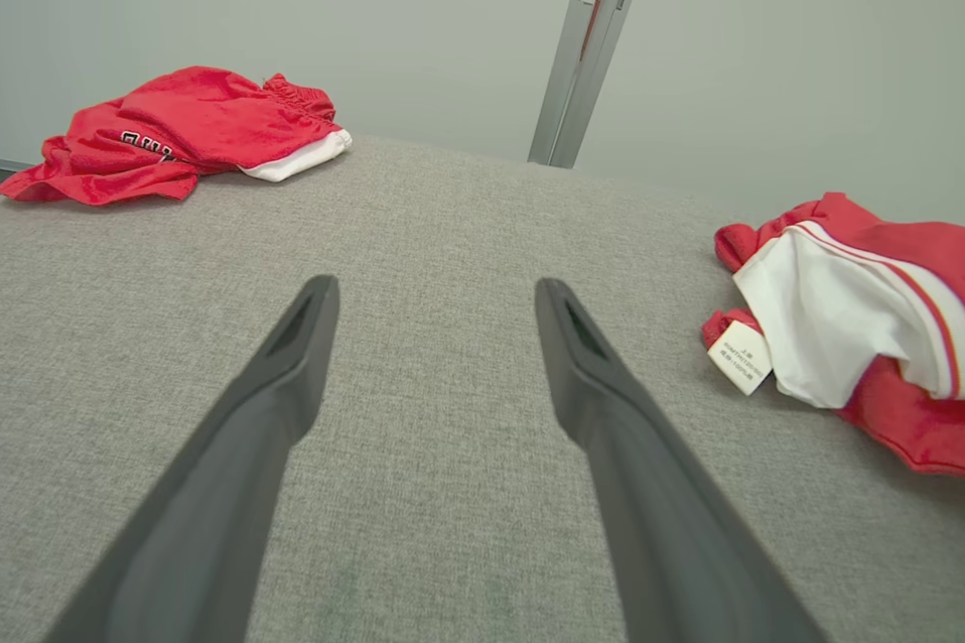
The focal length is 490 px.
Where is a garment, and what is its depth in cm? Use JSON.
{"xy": [195, 124], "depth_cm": 33.0}
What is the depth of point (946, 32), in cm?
58.5
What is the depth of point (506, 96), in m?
0.706
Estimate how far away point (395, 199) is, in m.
0.339
